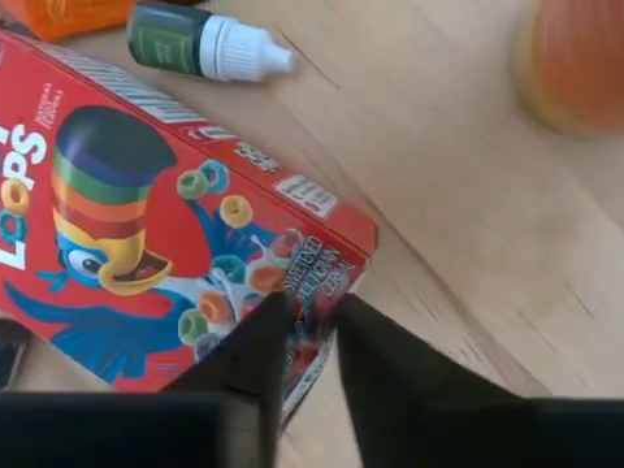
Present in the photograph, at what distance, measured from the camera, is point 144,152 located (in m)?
0.098

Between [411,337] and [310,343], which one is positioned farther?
[310,343]

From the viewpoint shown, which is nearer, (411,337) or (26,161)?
(411,337)

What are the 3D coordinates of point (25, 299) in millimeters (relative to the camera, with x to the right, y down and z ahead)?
(-80, 18, 111)

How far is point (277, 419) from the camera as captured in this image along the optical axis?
8.4 cm

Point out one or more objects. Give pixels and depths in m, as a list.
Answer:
- green vial (202, 42): 0.110 m

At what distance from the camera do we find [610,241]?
119mm

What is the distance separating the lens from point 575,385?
12.7 cm

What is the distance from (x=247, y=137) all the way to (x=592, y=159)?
93 millimetres

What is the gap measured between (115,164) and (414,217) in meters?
0.082

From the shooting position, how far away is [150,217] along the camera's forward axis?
0.101 m

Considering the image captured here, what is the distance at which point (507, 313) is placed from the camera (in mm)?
126

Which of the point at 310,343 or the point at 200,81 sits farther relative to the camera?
the point at 200,81

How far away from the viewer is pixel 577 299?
12.3 cm

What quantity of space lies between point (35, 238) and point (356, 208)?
87mm

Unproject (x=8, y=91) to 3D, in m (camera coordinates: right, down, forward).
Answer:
(-0.076, -0.036, 0.099)

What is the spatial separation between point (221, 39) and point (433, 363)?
0.304ft

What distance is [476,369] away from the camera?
0.130 meters
